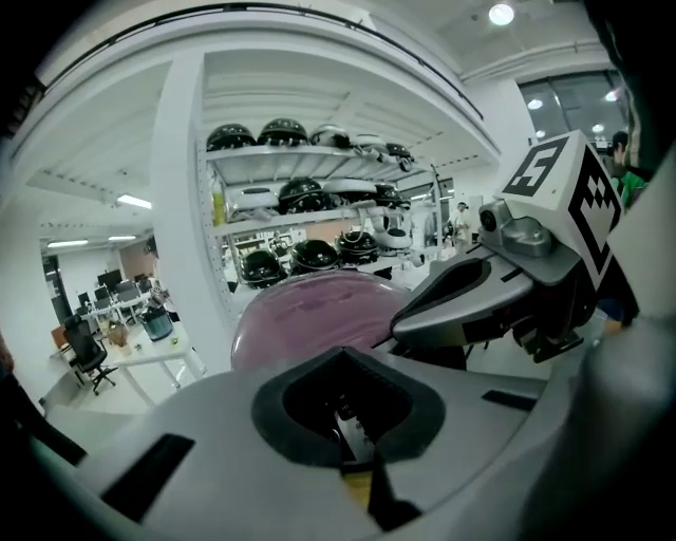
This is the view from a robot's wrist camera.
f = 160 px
Estimate the camera's range to the spot at pixel 392,229.
A) 1432 mm B) 2944 mm C) 696 mm D) 6054 mm
A
In terms of distance to the camera, which is greater: the spot at pixel 472,321 or the spot at pixel 385,137?
A) the spot at pixel 472,321 B) the spot at pixel 385,137
B
how far apart the spot at pixel 357,157 and the spot at pixel 408,237
A) 1661 mm B) 802 mm
B
Is the spot at pixel 408,237 more than 3000 mm from where the picture was taken?
A) Yes B) No
B
